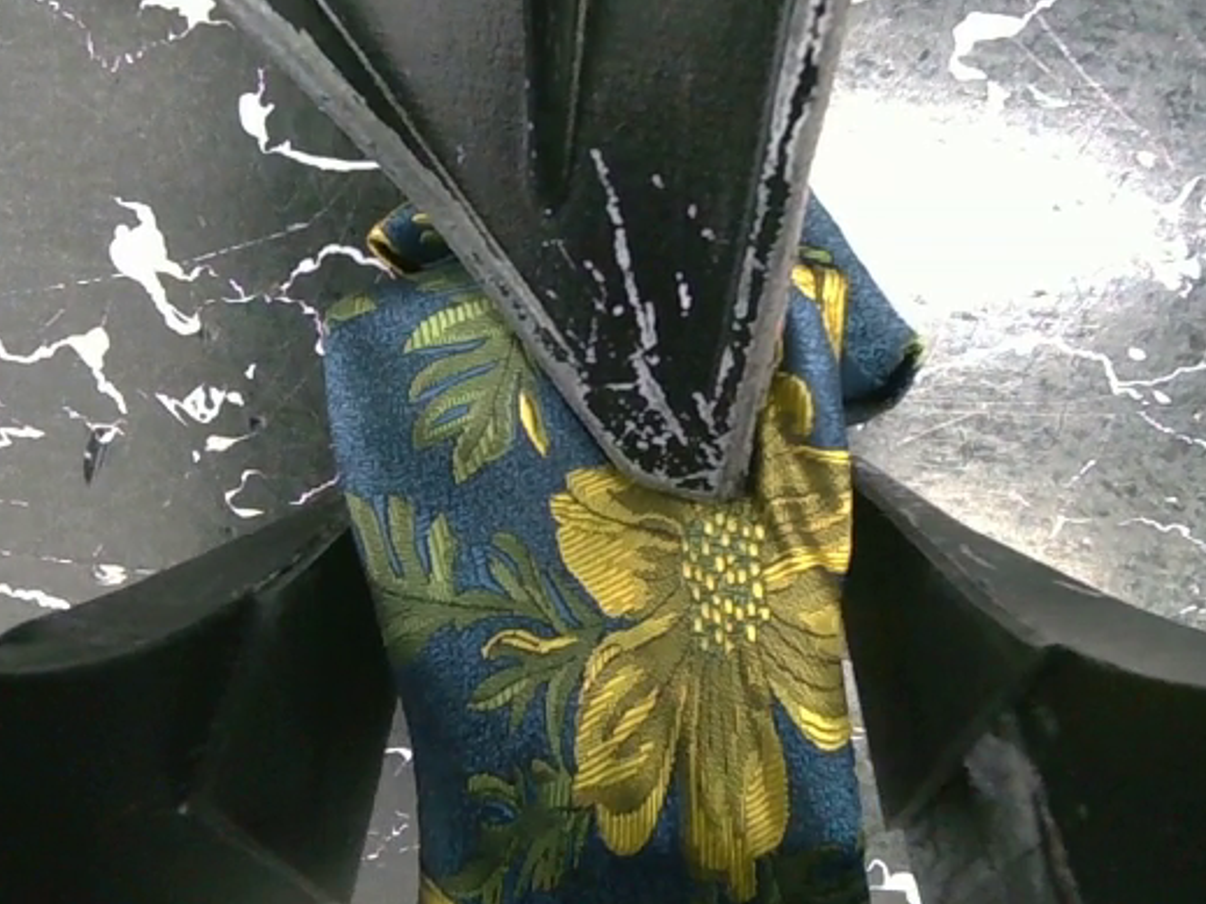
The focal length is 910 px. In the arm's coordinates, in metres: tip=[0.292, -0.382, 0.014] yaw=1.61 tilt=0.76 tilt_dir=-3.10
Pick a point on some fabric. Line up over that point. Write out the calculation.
Fabric: pixel (616, 649)
Where the gripper would land: (626, 474)
Gap right in the image ≈ 0.000 m
Gap up in the image ≈ -0.004 m
Image right, in the arm's axes = (cos(yaw), sin(yaw)) = (cos(1.61), sin(1.61)) = (-0.039, 0.999)
Image up, in the arm's axes = (-sin(yaw), cos(yaw)) = (-0.999, -0.039)
Move = gap right · image right + gap up · image up = 0.000 · (-0.039, 0.999) + (-0.004) · (-0.999, -0.039) = (0.004, 0.000) m
New position = tip + move = (0.292, -0.382) + (0.004, 0.000) = (0.296, -0.382) m
Length of the move = √(0.004² + 0.000²) = 0.004 m
Lined up before moving (within 0.02 m)? 0.004 < 0.02, so yes
